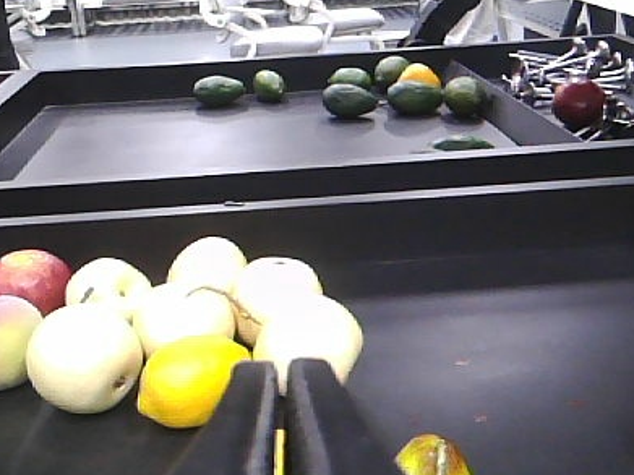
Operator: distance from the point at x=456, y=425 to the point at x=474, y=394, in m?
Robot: approximately 0.044 meters
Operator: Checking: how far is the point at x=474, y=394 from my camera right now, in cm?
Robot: approximately 63.0 centimeters
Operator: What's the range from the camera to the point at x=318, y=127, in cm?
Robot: approximately 134.9 centimeters
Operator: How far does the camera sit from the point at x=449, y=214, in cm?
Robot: approximately 84.5 centimeters
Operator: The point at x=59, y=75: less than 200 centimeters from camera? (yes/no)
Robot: yes
